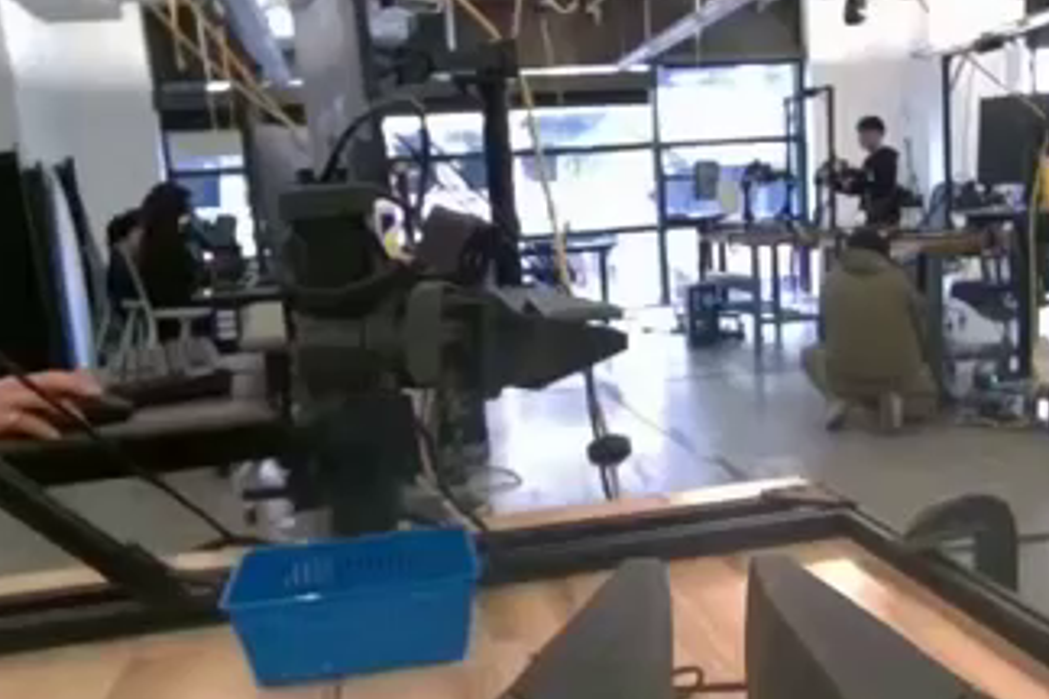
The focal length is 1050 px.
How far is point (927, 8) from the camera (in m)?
5.233
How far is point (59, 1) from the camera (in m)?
4.962
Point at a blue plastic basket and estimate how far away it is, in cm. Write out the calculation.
Location: (348, 606)
Endpoints: (230, 621), (471, 593)
Size in the image = √((471 − 230)² + (621 − 593)²) = 243 px
Actual size ≈ 13.8 cm
Depth = focal length × actual size / size in the image = 1050 × 13.8 / 243 = 59.6 cm
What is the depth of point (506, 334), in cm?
60.1
